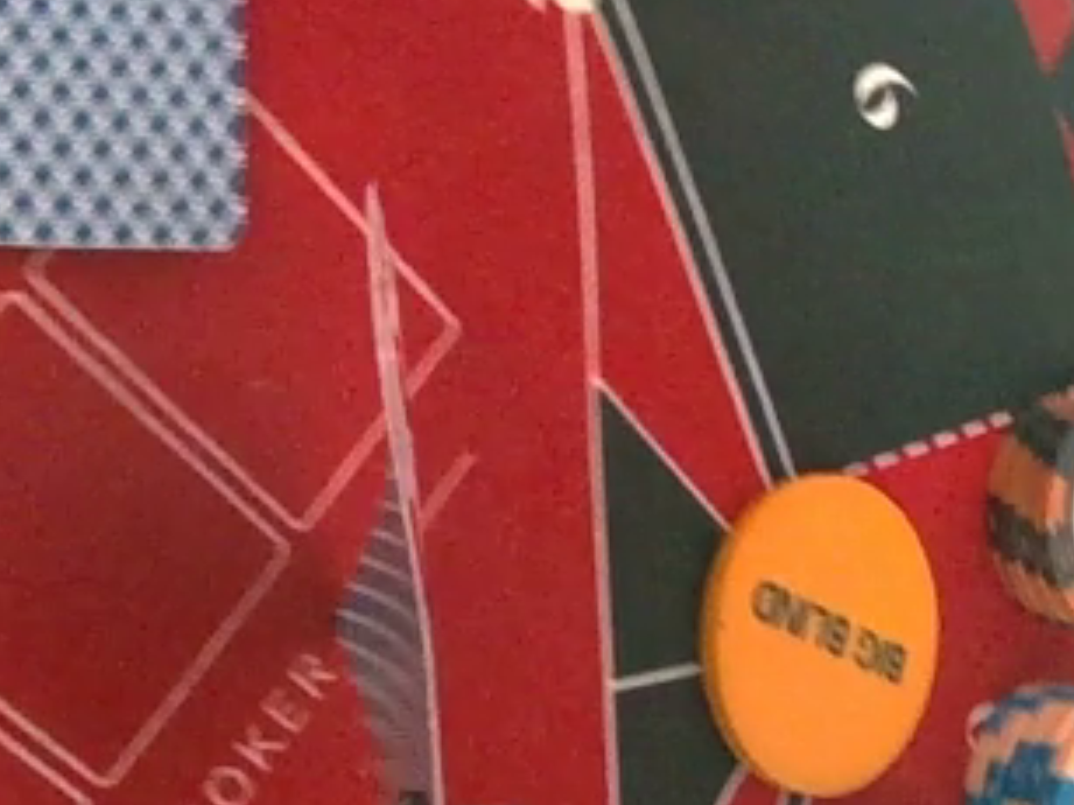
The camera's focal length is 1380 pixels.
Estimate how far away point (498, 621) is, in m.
0.18
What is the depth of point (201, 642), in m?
0.16
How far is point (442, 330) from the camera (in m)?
0.18
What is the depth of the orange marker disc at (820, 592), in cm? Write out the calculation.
Actual span ≈ 4.8 cm
Edge pixels: (820, 477), (820, 796)
Span in the image = 796 − 477 = 319 px
Distance = focal length × actual span ÷ span in the image = 1380 × 4.8 ÷ 319 = 20.8 cm
